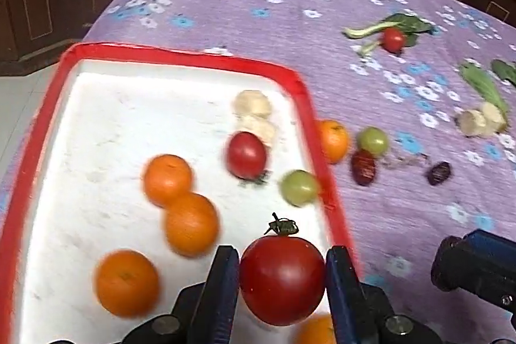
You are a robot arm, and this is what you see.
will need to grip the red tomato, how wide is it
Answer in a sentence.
I'd say 1.3 inches.
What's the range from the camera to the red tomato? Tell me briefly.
Looks like 4.5 inches.
